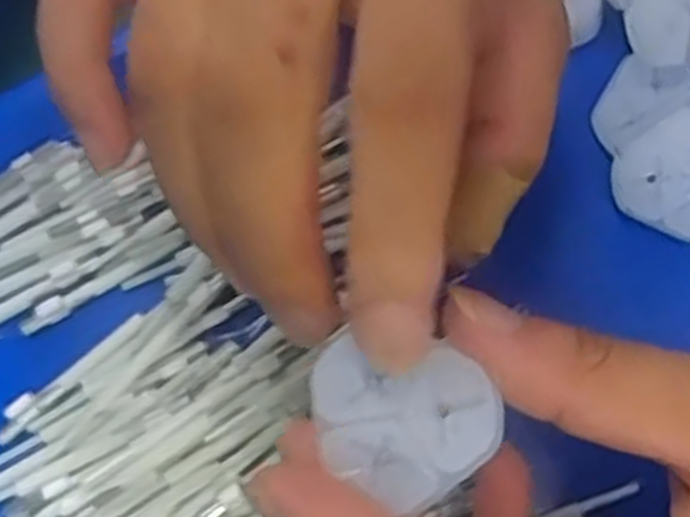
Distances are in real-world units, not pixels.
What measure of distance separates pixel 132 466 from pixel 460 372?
0.122m

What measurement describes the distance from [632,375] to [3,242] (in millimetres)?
202

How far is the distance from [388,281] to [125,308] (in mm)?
145

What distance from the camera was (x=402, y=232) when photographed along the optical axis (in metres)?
0.183

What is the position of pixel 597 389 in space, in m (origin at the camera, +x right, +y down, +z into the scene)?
(0.048, 0.025, 0.189)

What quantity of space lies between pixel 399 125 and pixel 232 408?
0.415 feet

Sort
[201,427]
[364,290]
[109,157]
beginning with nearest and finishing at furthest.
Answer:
[364,290], [109,157], [201,427]

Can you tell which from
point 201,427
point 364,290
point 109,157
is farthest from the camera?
point 201,427

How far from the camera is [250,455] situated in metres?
0.281

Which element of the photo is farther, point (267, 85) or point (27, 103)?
point (27, 103)

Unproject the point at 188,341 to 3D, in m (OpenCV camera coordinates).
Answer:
(-0.046, 0.024, 0.298)

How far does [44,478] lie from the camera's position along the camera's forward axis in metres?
0.288

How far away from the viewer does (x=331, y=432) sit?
0.196m

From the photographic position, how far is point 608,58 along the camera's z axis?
309 mm

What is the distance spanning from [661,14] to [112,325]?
0.619 feet

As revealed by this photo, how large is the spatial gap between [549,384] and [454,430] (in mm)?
20

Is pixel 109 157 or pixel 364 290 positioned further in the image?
pixel 109 157

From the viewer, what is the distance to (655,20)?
29.4cm

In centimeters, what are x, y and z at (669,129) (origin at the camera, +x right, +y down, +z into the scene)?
(9.6, -3.8, 29.0)

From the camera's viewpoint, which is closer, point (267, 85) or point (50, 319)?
point (267, 85)

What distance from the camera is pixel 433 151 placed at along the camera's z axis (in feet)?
0.602

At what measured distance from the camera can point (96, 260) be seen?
30.7 centimetres

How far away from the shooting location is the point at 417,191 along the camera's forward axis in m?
0.183
